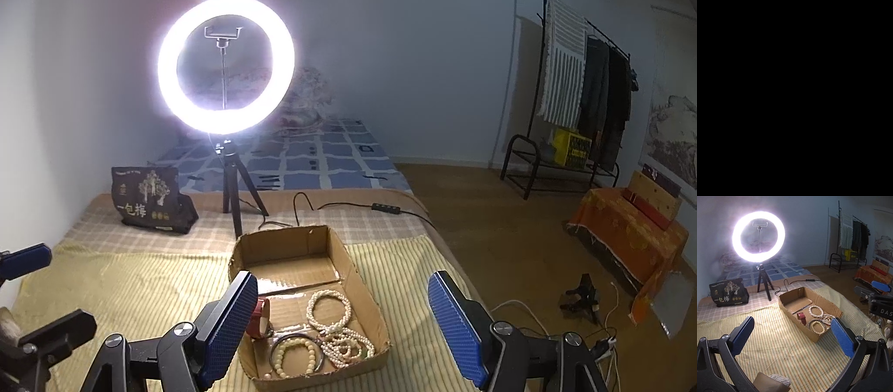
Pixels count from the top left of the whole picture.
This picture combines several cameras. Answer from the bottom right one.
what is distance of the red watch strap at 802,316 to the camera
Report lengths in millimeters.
334 mm.
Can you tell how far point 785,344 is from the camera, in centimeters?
29.4 cm or so.
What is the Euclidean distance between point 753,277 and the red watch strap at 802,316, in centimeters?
Roughly 65.2 cm in a straight line.
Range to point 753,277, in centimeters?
Roughly 78.7 cm from the viewpoint.
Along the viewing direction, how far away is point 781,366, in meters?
0.227 m from the camera.
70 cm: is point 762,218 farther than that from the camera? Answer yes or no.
no
